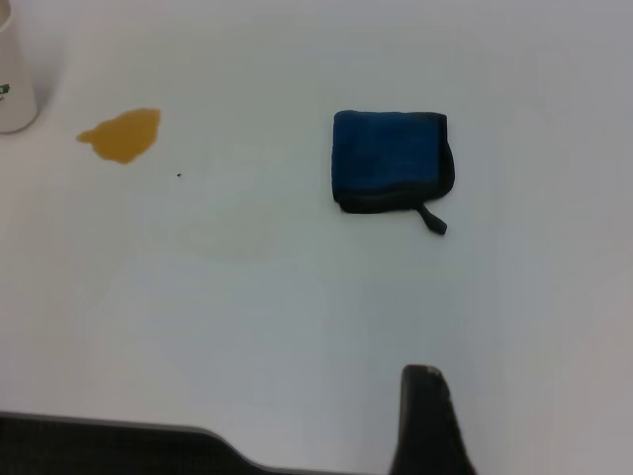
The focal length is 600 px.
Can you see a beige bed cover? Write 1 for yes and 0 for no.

0

Give the pixel coordinates of a rag.

391,157

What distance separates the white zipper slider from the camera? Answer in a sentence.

I don't see any white zipper slider in this image.

